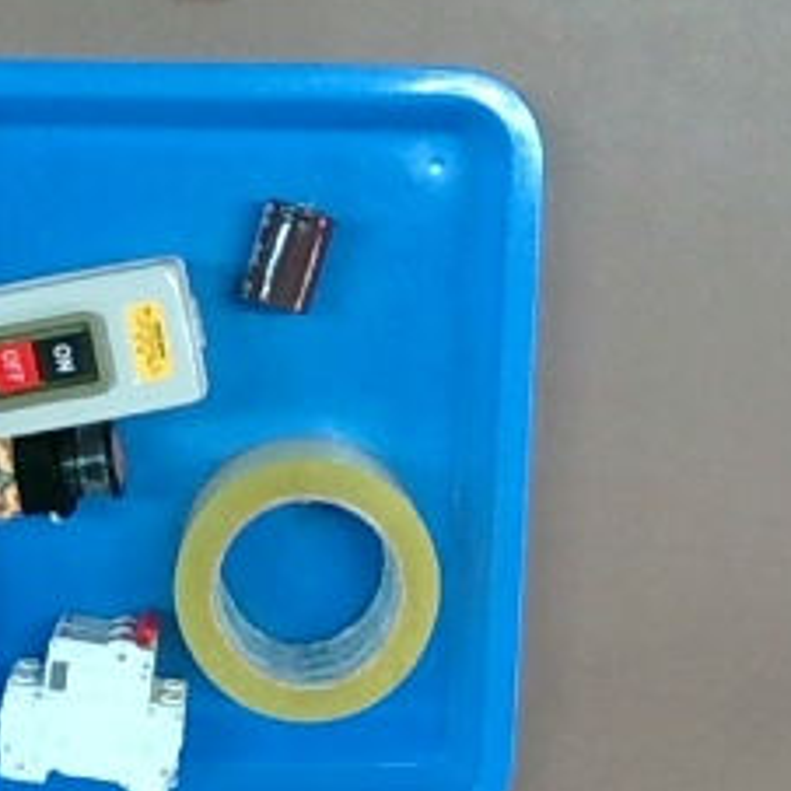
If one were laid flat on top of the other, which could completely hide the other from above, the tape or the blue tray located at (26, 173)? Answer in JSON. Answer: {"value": "the blue tray"}
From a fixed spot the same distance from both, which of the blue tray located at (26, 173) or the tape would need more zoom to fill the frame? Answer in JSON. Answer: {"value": "the tape"}
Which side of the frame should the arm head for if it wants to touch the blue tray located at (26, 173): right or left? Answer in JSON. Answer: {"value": "left"}
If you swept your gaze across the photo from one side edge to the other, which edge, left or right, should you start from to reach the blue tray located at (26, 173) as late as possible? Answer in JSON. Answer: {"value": "right"}
